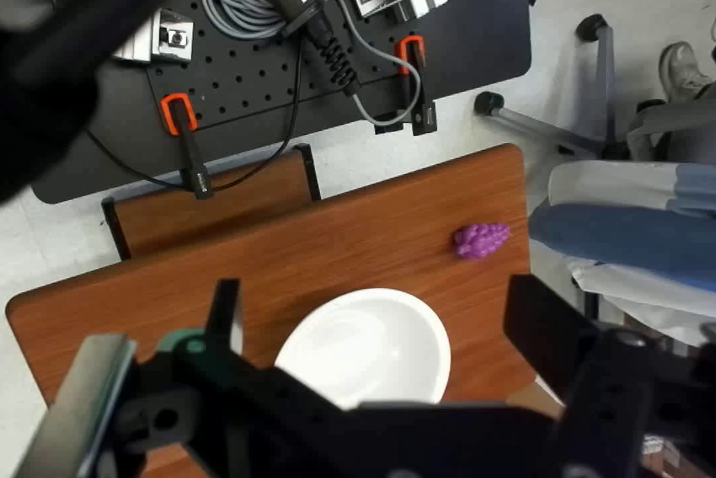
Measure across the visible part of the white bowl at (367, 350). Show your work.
Physical size ≈ 19.4 cm
Edge pixels: (279, 354), (449, 342)
Size in the image = √((449 - 279)² + (354 - 342)²) = 170 px
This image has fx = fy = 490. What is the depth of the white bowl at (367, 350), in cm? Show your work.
Depth = focal length · physical size / size in the image = 490 · 19.4 / 170 = 55.9 cm
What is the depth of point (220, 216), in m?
1.29
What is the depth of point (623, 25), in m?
1.57
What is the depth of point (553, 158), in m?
1.56
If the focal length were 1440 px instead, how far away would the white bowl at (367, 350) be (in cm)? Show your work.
Depth = focal length · physical size / size in the image = 1440 · 19.4 / 170 = 164.3 cm
